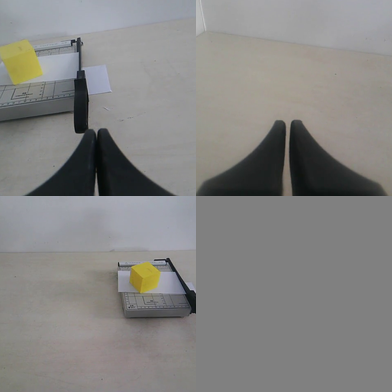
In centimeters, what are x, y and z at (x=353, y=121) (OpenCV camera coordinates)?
(11.2, 4.5, 39.3)

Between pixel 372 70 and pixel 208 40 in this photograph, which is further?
pixel 208 40

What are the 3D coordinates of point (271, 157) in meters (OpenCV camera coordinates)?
(-0.008, 0.022, 0.076)

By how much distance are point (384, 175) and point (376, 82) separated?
0.871ft

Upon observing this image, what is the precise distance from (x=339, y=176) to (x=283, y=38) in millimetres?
657

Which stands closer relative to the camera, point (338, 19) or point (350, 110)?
point (350, 110)

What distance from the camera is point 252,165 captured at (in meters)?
0.07

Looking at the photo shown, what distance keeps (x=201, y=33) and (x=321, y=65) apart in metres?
0.44

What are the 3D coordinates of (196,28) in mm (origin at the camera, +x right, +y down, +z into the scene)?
(-325, -231, 672)

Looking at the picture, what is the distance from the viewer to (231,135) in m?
0.34

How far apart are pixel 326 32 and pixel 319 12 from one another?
0.07m

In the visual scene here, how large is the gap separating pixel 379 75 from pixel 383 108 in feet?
0.46

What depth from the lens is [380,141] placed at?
35.8 centimetres

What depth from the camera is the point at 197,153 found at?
31.4 cm

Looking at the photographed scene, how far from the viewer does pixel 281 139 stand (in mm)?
93

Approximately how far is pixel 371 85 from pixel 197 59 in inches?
18.05

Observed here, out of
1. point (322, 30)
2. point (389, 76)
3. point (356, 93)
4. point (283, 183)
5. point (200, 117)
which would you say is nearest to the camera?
point (283, 183)

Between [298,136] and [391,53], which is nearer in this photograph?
[298,136]

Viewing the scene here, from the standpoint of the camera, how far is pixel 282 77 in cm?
50.4

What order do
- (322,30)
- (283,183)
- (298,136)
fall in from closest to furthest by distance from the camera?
(298,136) < (283,183) < (322,30)

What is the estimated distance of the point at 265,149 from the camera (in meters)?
0.08

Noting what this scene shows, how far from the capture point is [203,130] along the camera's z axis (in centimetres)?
35.1

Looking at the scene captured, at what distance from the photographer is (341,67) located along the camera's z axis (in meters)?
0.57
